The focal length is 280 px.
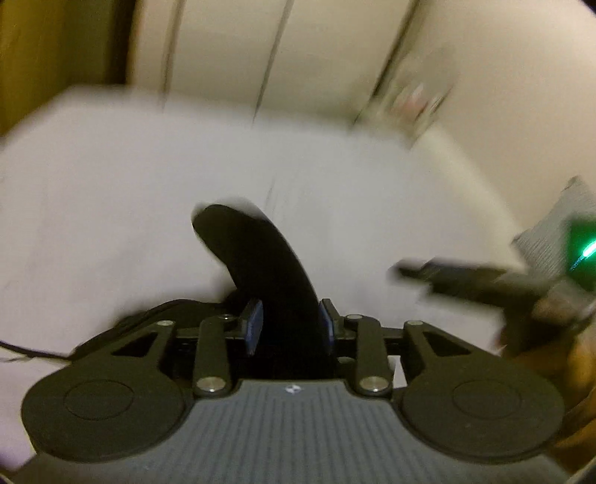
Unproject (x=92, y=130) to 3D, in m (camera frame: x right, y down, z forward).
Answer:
(-0.750, -0.398, 0.802)

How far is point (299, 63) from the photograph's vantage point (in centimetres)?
172.2

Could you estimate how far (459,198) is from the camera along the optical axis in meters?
1.042

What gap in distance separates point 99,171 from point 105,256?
32.8 cm

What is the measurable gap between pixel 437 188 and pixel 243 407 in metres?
1.193

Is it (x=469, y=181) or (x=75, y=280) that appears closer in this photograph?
(x=75, y=280)

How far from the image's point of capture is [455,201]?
1008 mm

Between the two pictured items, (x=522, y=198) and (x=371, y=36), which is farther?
(x=371, y=36)

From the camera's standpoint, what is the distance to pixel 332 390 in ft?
0.195

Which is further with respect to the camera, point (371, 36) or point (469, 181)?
point (371, 36)

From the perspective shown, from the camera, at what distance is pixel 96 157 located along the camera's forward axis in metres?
0.716

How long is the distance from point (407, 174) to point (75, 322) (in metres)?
1.172

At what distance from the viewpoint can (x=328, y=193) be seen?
0.834m

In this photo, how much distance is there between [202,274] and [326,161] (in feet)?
2.073

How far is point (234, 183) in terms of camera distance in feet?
2.735

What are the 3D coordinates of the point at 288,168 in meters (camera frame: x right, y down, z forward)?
(-0.008, -0.238, 0.959)

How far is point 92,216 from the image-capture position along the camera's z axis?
1.908 feet

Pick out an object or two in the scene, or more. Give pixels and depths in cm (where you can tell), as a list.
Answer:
- black garment (261,261)
- white bed (112,186): 66.8 cm
- grey ribbed cloth (551,227)
